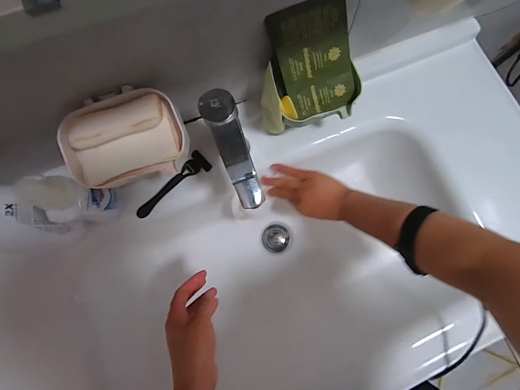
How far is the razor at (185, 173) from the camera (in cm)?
47.0
